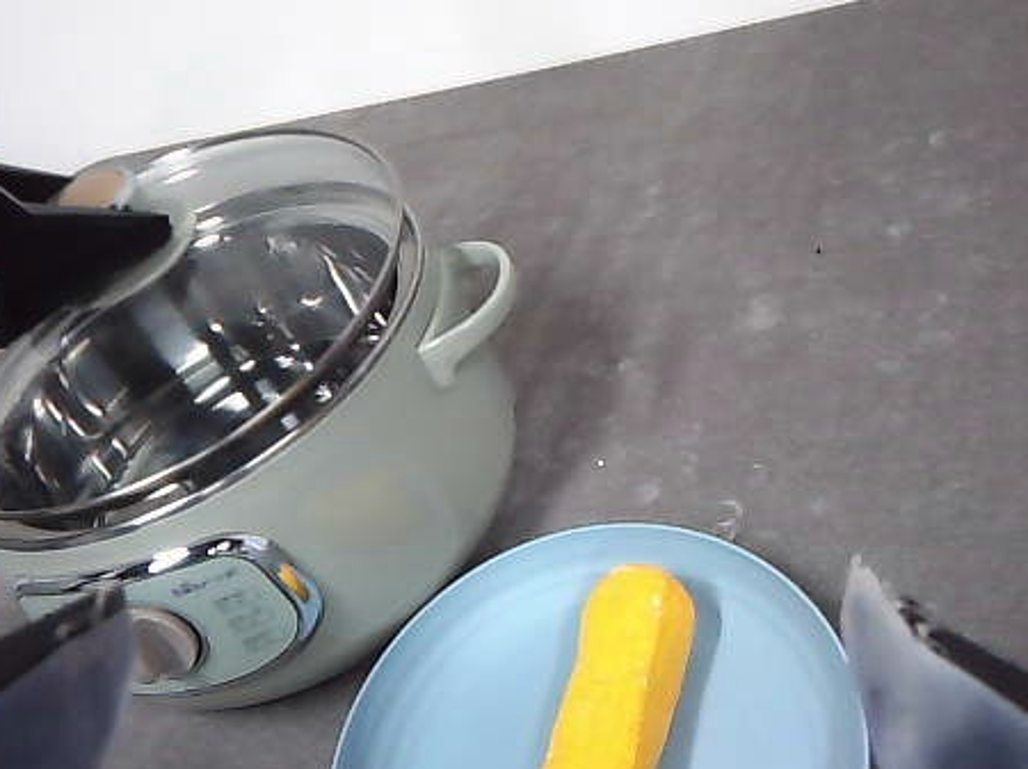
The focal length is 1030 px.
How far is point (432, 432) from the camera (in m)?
0.43
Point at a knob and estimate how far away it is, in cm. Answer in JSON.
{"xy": [167, 644], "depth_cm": 39.6}
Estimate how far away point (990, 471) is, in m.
0.42
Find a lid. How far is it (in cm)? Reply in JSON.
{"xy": [151, 389], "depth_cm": 54.1}
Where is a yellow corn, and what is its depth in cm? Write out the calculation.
Pixel: (613, 719)
Edges: (556, 723), (662, 750)
Size in pixels = √((662 − 556)² + (750 − 723)²) = 109 px
Real size ≈ 3.8 cm
Distance = focal length × real size ÷ size in pixels = 1030 × 3.8 ÷ 109 = 35.9 cm
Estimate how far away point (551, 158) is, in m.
0.74
